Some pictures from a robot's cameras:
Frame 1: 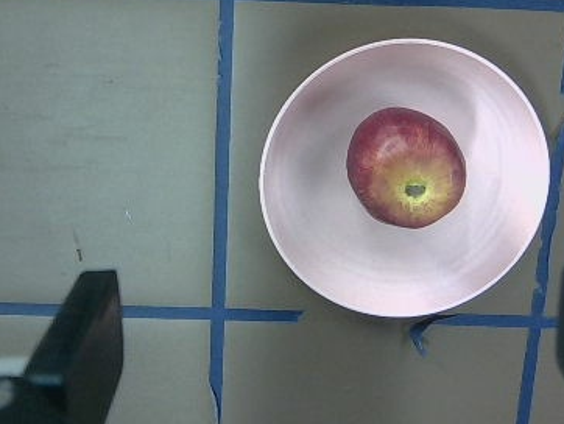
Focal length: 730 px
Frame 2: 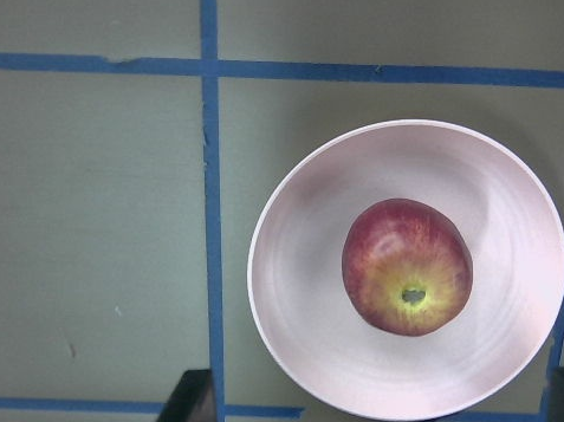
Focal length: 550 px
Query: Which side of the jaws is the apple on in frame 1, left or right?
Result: Right
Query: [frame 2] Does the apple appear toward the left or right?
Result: Right
